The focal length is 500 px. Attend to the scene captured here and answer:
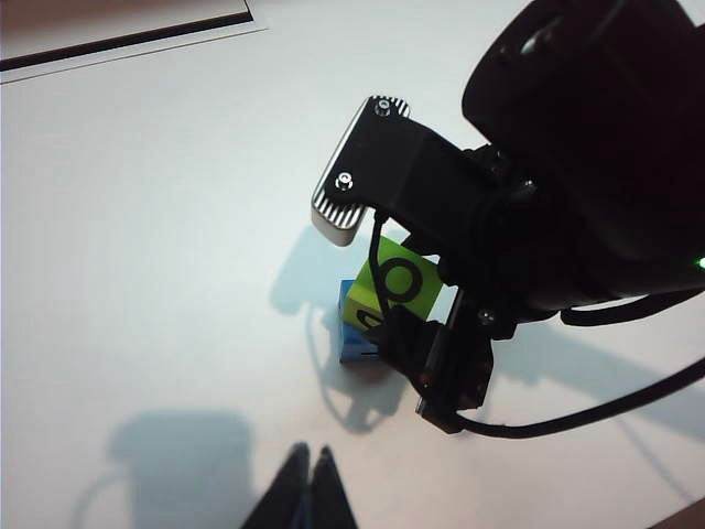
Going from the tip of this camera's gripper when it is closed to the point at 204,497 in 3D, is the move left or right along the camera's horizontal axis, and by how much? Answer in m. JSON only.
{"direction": "left", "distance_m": 0.100}

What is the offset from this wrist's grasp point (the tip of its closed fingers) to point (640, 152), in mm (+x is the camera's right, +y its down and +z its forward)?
(88, -70, 48)

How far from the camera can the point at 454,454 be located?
1.232ft

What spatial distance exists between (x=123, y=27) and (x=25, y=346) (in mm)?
332

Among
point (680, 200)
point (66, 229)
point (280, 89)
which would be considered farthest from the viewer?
point (280, 89)

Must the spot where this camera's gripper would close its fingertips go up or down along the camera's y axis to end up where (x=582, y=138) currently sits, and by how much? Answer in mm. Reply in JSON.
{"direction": "up", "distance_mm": 76}

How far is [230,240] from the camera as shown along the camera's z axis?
42.9 cm

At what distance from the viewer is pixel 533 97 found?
5.82 inches

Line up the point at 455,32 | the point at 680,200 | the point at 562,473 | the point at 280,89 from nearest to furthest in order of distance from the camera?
the point at 680,200 < the point at 562,473 < the point at 280,89 < the point at 455,32

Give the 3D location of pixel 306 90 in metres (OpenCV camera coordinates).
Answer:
(-0.055, -0.175, 0.502)

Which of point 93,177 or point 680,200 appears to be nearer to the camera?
point 680,200

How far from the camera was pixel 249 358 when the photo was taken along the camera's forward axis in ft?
1.279

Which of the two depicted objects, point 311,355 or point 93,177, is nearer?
point 311,355

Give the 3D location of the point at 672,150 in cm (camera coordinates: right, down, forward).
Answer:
(8.6, -3.2, 13.9)

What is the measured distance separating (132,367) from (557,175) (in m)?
0.338

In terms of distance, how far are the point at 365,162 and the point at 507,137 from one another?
0.234ft

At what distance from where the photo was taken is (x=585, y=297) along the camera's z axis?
206 mm

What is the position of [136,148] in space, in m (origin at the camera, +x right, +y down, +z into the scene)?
(-0.205, -0.107, 0.457)

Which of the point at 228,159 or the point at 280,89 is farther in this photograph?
the point at 280,89

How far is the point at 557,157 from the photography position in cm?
15.7

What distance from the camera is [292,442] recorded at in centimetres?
36.9

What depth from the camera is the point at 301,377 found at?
0.388m

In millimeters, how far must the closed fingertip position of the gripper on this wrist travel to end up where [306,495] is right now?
5

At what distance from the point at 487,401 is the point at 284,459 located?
0.161 metres

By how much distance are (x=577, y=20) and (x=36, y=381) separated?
1.336 feet

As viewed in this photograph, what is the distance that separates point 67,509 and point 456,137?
443mm

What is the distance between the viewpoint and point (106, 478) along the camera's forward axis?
13.71 inches
